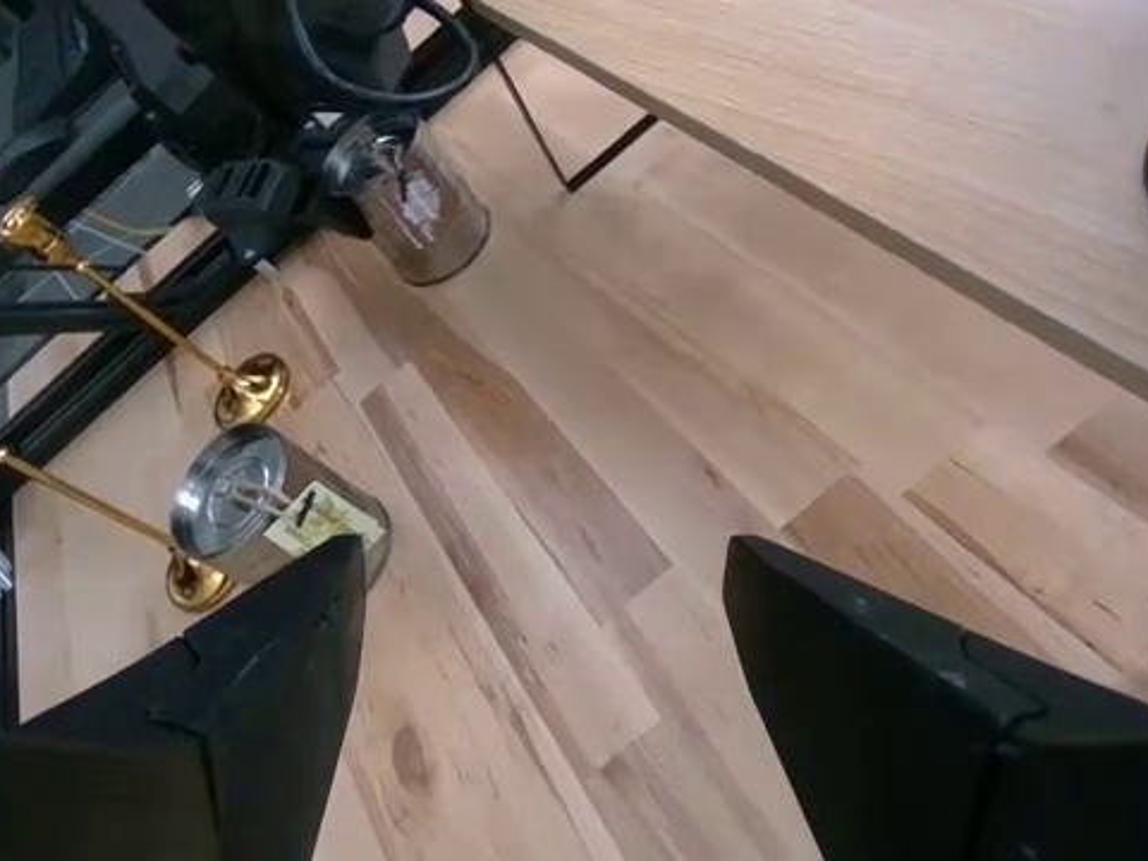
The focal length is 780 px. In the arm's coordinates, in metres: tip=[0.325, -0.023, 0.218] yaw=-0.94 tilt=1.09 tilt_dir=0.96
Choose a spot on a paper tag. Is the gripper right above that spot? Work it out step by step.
Paper tag: at (314, 513)
Going straight down, the gripper lands at: (867, 823)
Offset right in the image ≈ -0.196 m
Offset up in the image ≈ 0.139 m
Image right, in the arm's axes = (cos(yaw), sin(yaw)) = (cos(-0.94), sin(-0.94)) = (0.590, -0.808)
Image up, in the arm's axes = (-sin(yaw), cos(yaw)) = (0.808, 0.590)
Move = offset right × image right + offset up × image up = -0.196 × (0.590, -0.808) + 0.139 × (0.808, 0.590) = (-0.003, 0.240) m
Goal = tip + move = (0.325, -0.023) + (-0.003, 0.240) = (0.322, 0.217) m
Length of the move = √((-0.003)² + 0.240²) = 0.240 m
Lined up (within 0.02 m)? 0.240 ≥ 0.02, so no
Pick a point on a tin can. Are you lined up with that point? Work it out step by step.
Tin can: at (266, 503)
Going straight down, the gripper lands at: (867, 823)
Offset right in the image ≈ -0.212 m
Offset up in the image ≈ 0.142 m
Image right, in the arm's axes = (cos(yaw), sin(yaw)) = (cos(-0.94), sin(-0.94)) = (0.590, -0.808)
Image up, in the arm's axes = (-sin(yaw), cos(yaw)) = (0.808, 0.590)
Move = offset right × image right + offset up × image up = -0.212 × (0.590, -0.808) + 0.142 × (0.808, 0.590) = (-0.010, 0.255) m
Goal = tip + move = (0.325, -0.023) + (-0.010, 0.255) = (0.315, 0.232) m
Length of the move = √((-0.010)² + 0.255²) = 0.255 m
Lined up (within 0.02 m)? 0.255 ≥ 0.02, so no
